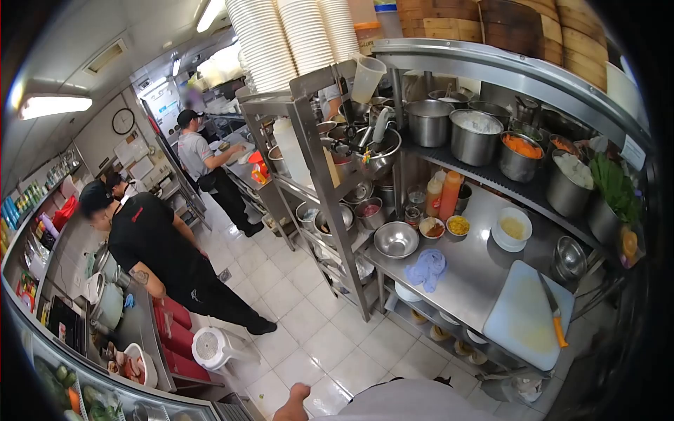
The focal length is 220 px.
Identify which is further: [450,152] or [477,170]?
[450,152]

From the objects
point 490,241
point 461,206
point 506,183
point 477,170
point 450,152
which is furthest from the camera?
point 461,206

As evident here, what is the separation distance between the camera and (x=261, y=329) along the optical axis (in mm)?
1516

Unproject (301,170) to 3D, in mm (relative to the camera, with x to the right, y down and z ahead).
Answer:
(-88, -135, 702)

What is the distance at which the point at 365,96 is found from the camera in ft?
1.653

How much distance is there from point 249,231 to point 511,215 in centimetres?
238.1

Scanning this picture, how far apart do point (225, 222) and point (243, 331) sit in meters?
1.607

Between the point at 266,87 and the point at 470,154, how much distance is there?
59.2 centimetres

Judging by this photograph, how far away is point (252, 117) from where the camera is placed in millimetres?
680

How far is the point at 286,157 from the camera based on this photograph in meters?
0.669

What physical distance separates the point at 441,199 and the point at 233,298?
4.732 ft

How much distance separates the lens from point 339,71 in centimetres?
44.4

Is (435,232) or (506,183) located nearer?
(506,183)

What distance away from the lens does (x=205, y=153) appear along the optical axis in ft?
5.101

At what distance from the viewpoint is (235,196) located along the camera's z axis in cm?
215.5

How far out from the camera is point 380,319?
4.636 ft

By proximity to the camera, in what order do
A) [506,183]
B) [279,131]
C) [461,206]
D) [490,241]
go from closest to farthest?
[506,183] → [279,131] → [490,241] → [461,206]

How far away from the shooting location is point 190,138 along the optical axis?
1.519 metres

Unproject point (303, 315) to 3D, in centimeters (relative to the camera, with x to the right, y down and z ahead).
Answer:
(-19.7, 82.5, 158.6)

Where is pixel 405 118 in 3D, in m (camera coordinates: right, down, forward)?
(0.243, -0.297, 0.610)

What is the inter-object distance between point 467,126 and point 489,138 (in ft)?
0.391

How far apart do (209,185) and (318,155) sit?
160.5 centimetres

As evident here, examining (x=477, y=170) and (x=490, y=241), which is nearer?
(x=477, y=170)
